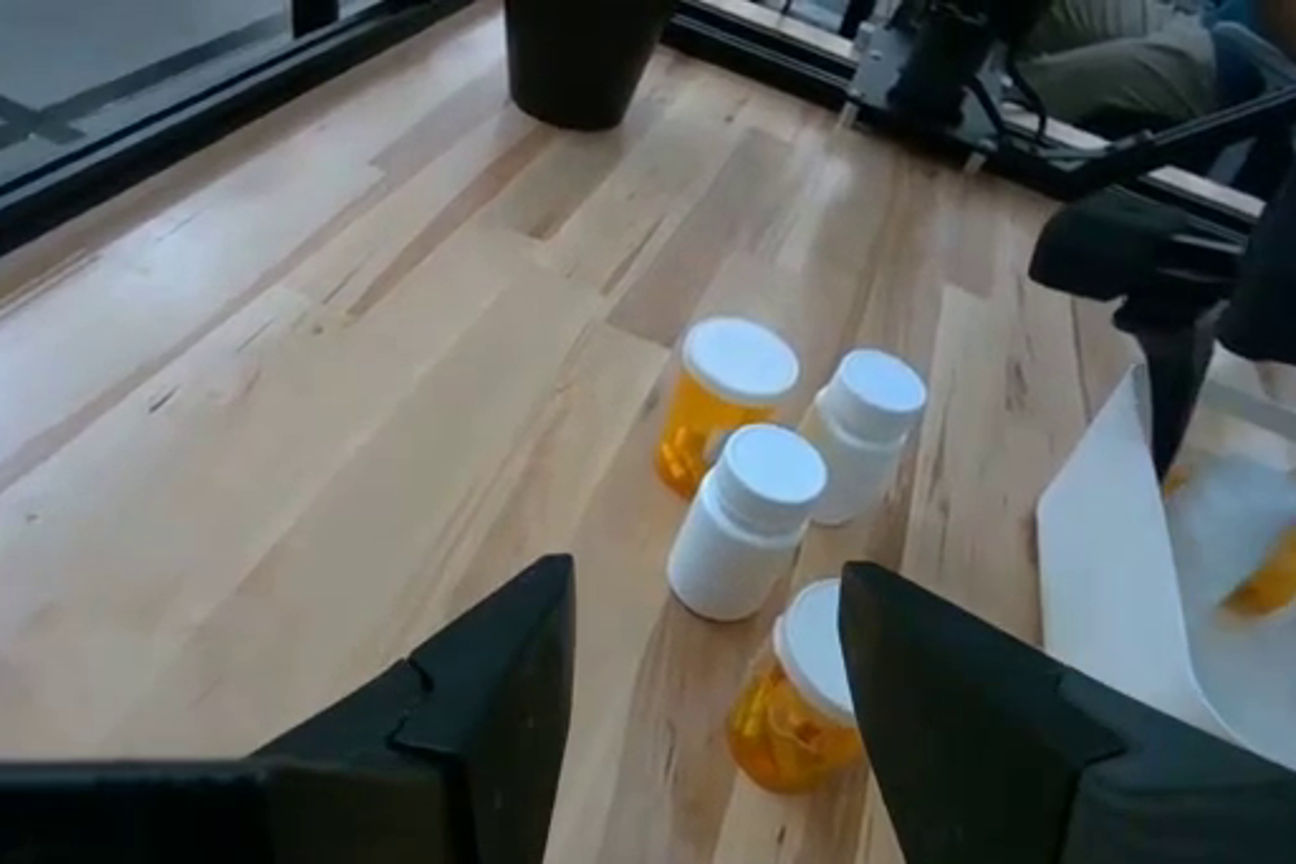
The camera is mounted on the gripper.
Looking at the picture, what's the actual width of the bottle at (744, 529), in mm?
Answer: It's about 38 mm across.
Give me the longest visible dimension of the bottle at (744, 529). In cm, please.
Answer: Approximately 7.5 cm.
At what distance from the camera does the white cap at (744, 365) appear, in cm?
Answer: 31.5 cm, roughly.
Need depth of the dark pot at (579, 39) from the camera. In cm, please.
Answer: Roughly 50.0 cm from the viewpoint.
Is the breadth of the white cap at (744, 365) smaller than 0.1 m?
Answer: Yes.
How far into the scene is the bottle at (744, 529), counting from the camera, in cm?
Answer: Around 27.5 cm.
